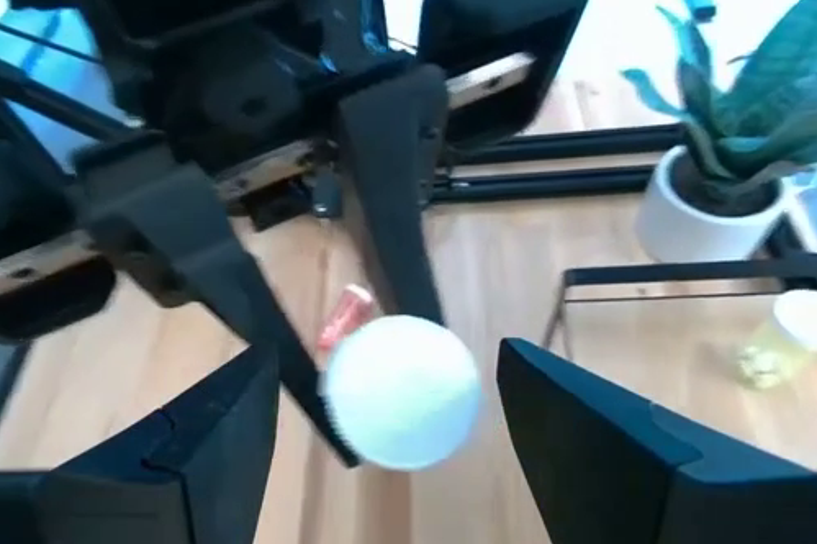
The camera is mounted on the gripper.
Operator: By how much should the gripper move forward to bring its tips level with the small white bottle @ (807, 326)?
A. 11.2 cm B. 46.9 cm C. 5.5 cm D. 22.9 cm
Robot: A.
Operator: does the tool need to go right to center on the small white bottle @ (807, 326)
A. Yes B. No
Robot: A.
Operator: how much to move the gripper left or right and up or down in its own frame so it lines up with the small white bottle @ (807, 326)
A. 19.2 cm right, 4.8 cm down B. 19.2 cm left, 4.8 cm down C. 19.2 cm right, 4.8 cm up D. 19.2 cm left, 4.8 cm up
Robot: A.
